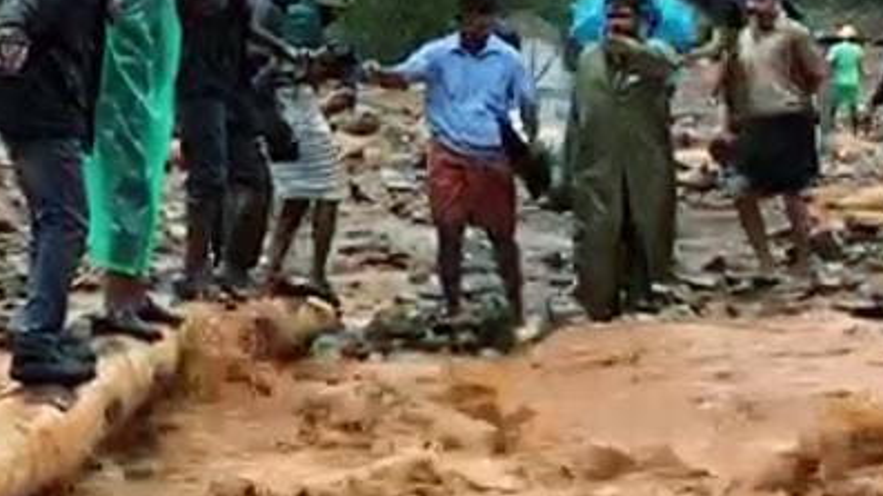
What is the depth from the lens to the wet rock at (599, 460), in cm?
798.8
